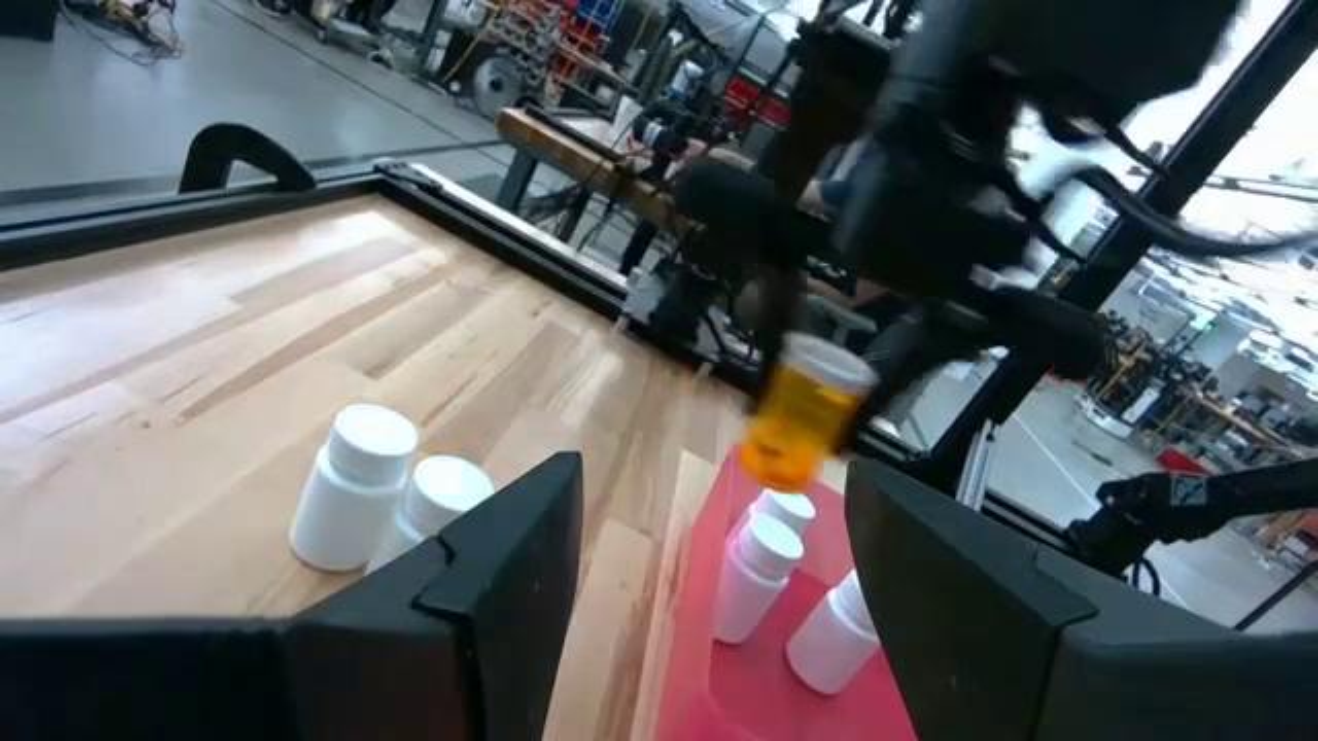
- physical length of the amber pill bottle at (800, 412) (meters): 0.073
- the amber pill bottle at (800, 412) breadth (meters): 0.039
